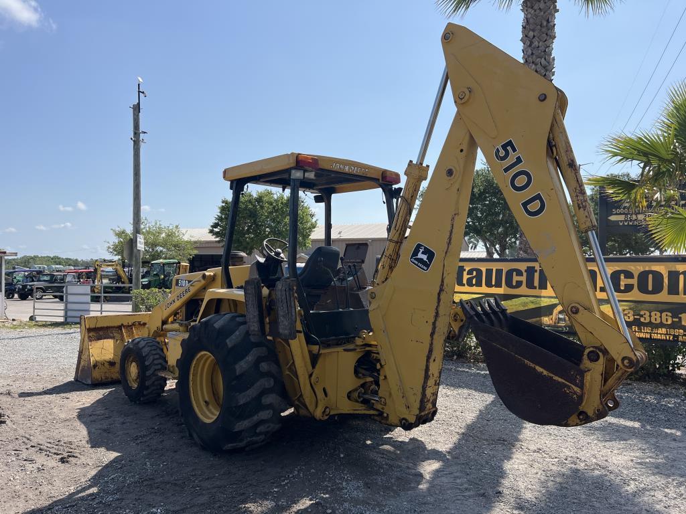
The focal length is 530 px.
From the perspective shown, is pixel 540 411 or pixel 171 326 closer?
pixel 540 411

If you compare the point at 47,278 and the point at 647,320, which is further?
the point at 47,278

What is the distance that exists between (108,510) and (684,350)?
7.95m

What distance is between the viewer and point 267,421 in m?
4.37

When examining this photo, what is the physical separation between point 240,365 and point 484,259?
6.84 meters

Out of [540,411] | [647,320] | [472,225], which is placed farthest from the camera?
[472,225]

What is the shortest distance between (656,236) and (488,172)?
58.0 ft

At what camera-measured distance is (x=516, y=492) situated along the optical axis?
400 cm

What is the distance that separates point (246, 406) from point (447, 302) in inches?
72.8

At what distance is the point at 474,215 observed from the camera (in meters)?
25.8

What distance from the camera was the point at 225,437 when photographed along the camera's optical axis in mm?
4359

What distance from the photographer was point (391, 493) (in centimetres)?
391

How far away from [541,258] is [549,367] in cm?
69

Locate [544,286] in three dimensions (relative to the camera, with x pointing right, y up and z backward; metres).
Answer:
(3.52, -0.52, -9.19)

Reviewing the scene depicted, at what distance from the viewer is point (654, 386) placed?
773 cm

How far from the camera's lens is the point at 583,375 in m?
3.18

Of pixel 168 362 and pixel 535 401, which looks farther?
pixel 168 362

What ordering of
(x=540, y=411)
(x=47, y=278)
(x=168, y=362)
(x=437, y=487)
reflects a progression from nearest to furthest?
(x=540, y=411) → (x=437, y=487) → (x=168, y=362) → (x=47, y=278)

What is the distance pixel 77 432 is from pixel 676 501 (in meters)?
5.32

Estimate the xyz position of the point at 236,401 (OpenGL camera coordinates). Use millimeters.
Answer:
(-864, -1175, -4297)

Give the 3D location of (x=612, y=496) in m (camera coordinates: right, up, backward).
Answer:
(2.03, -1.80, -3.97)

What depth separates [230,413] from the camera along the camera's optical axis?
4.31 m

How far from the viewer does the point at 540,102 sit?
3.46 metres
